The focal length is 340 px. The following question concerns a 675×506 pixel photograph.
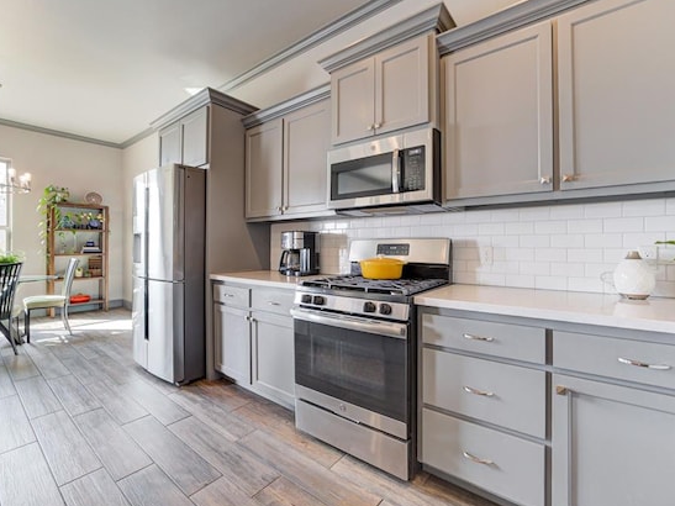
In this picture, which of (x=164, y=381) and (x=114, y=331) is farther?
(x=114, y=331)

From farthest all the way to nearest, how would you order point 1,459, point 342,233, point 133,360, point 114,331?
point 114,331, point 133,360, point 342,233, point 1,459

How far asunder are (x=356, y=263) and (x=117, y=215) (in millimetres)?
5365

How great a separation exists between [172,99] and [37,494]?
4.10 meters

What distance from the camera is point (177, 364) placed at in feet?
9.05

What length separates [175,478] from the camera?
171cm

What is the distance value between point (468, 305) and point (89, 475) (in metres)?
2.04

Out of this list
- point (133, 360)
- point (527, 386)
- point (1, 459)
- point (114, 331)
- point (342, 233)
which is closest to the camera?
point (527, 386)

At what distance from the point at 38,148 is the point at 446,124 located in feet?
20.2

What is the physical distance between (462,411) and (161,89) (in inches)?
175

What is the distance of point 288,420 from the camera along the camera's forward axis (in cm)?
227

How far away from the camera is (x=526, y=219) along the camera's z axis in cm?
197

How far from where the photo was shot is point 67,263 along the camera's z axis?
5.53m

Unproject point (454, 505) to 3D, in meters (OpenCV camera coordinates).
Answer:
(0.53, 1.14, 1.53)

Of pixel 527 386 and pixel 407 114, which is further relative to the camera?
pixel 407 114

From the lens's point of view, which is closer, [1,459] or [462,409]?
[462,409]

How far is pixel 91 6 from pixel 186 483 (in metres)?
3.40

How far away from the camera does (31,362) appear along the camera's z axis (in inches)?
130

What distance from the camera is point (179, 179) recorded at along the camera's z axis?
2.75 meters

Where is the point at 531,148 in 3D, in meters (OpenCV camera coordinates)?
(0.97, -0.52, 1.68)

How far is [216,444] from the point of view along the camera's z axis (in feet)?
6.52

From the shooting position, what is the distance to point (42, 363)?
328 cm

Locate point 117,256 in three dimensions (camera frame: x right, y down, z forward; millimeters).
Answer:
(-3877, 53, 6011)
